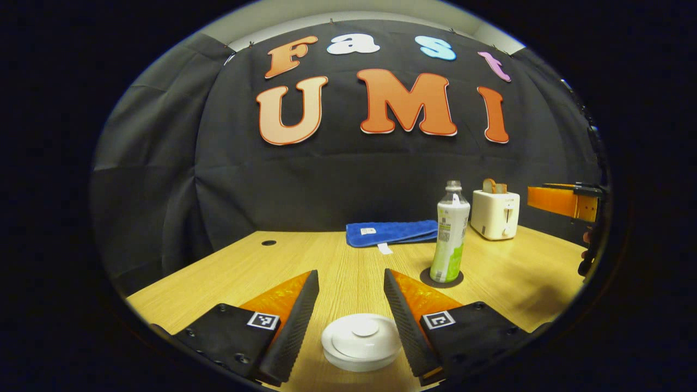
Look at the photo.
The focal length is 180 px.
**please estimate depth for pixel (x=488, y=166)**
48.3cm

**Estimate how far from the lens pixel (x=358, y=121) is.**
55.8cm

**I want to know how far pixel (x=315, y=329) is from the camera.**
18.8cm

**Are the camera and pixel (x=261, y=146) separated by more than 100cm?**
No

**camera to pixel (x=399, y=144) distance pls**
55.9cm

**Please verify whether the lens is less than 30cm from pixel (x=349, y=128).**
No

